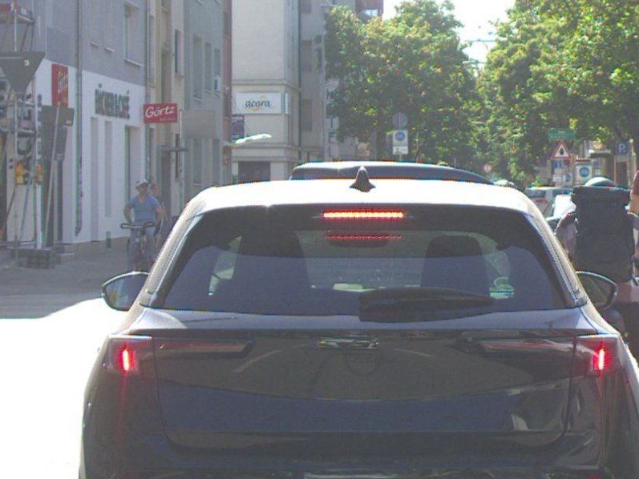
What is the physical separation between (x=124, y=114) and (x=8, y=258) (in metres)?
15.7

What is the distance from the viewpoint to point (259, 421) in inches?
321

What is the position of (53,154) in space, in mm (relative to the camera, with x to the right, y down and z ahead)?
(-4903, -1562, 50811)

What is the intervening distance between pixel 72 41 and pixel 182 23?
61.0 feet

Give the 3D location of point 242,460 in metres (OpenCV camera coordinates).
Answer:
(-0.23, 0.66, 8.28)

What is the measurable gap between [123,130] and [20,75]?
846 cm

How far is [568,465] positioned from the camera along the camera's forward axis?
8.19 m

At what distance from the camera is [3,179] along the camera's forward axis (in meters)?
48.1

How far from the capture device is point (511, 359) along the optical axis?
813 cm

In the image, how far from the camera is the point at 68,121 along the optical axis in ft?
168

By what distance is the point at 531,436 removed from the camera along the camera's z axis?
8.13 m

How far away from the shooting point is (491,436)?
8.15 meters

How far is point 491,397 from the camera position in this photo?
816 centimetres

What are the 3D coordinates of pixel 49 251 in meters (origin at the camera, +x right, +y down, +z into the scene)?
(-5.00, 0.22, 50.96)

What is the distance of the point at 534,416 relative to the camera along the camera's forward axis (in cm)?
815
